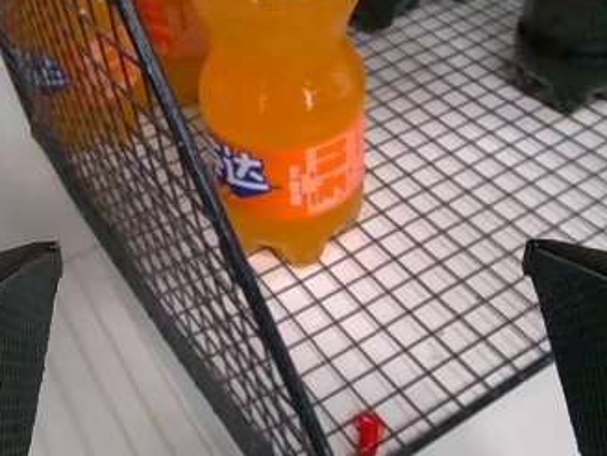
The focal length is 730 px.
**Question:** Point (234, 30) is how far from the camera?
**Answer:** Its depth is about 22.5 cm.

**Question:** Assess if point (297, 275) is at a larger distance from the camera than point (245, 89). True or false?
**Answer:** True

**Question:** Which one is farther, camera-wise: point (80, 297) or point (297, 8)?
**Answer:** Point (80, 297) lies farther out.

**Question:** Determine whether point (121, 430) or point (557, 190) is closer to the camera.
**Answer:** I'd say point (121, 430).

